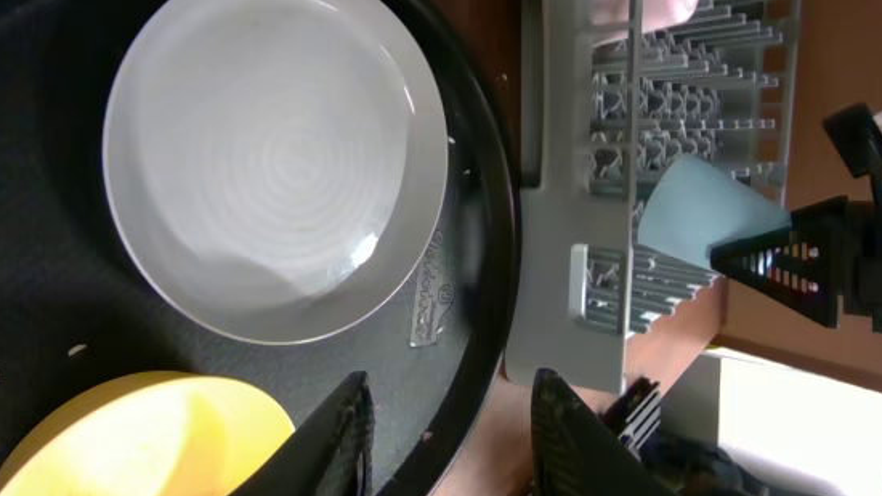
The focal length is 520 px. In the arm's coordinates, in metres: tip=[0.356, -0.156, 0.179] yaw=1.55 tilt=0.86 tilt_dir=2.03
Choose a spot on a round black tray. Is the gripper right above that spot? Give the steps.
Round black tray: at (47, 10)
Spot straight below the gripper: (153, 261)
Offset right in the image: about -0.028 m
Offset up in the image: about 0.098 m
Image right, in the arm's axes = (cos(yaw), sin(yaw)) = (cos(1.55), sin(1.55)) = (0.021, 1.000)
Image up, in the arm's axes = (-sin(yaw), cos(yaw)) = (-1.000, 0.021)
Move = offset right * image right + offset up * image up = -0.028 * (0.021, 1.000) + 0.098 * (-1.000, 0.021) = (-0.099, -0.026) m
Goal = tip + move = (0.356, -0.156) + (-0.099, -0.026) = (0.257, -0.182) m
Length of the move = sqrt((-0.099)^2 + (-0.026)^2) = 0.102 m
Lined up (within 0.02 m)? 0.102 >= 0.02, so no
